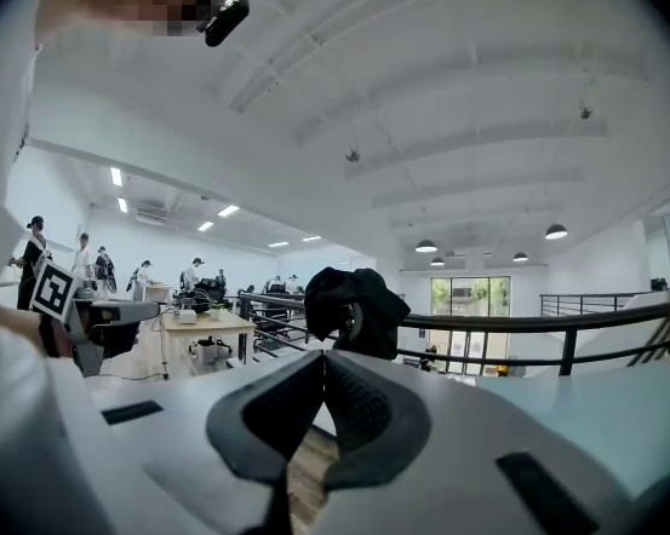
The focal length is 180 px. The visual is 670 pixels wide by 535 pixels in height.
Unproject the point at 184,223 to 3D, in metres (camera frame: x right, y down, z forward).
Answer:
(-5.201, -1.490, 5.147)

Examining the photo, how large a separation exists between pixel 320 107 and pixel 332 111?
0.195 meters

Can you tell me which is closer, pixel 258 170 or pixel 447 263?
pixel 258 170

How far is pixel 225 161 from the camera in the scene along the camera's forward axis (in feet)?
6.111

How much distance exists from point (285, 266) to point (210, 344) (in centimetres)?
526.3

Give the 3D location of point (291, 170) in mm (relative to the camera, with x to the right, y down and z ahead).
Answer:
(-714, -1608, 2743)

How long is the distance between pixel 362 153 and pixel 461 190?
98.98 inches

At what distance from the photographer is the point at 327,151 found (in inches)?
121.92

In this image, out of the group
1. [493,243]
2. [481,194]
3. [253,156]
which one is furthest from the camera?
[493,243]

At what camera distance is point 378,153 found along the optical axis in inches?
121.56

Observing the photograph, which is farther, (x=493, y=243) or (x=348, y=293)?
(x=493, y=243)

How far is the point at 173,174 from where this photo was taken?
1411 millimetres

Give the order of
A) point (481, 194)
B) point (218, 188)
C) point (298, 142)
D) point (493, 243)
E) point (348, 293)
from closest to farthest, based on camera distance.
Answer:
point (348, 293), point (218, 188), point (298, 142), point (481, 194), point (493, 243)

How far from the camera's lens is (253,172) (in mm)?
2200

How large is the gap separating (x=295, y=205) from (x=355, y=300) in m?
2.672

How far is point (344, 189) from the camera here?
407.0cm

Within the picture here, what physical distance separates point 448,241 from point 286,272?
20.936 ft

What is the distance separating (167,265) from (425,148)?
26.266 ft

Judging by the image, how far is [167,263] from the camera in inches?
194.99

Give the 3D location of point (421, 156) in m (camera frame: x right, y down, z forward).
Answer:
(1.608, -2.025, 2.897)

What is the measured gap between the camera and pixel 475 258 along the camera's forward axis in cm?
548.2

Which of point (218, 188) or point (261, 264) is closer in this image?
point (218, 188)

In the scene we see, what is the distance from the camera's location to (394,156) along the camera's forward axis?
10.261 feet
